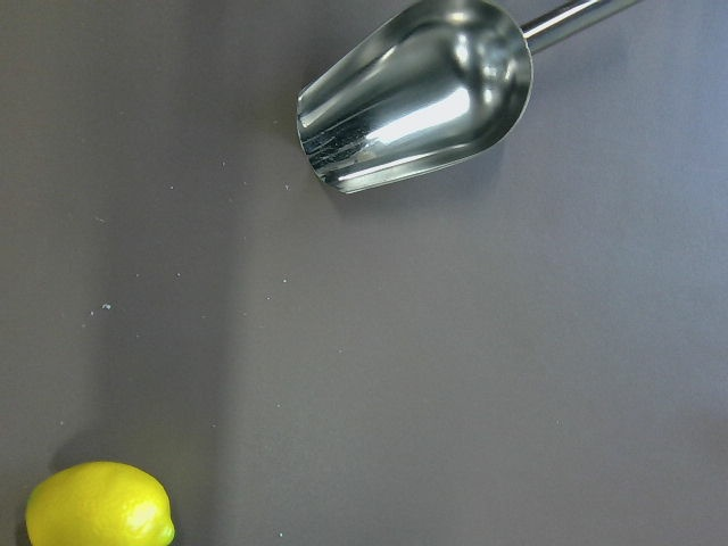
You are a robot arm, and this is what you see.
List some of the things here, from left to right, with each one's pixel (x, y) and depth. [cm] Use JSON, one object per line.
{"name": "yellow lemon", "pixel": [90, 503], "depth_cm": 31.1}
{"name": "metal scoop", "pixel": [439, 83], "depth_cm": 32.5}

